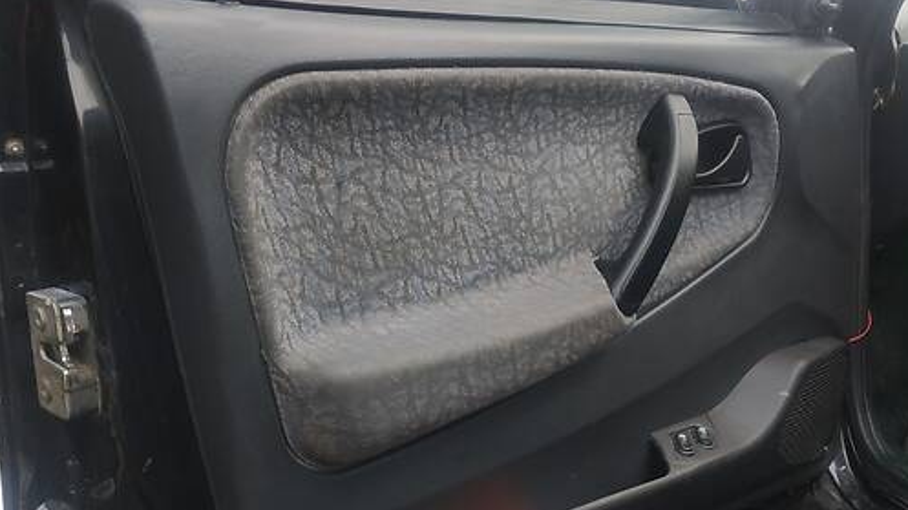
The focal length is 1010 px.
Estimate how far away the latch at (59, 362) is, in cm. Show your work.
Edges: (56, 287), (72, 420)
True span ≈ 10.3 cm
Apparent span = sqrt((72 - 56)^2 + (420 - 287)^2) = 134 px
Depth = focal length * true span / apparent span = 1010 * 10.3 / 134 = 77.6 cm
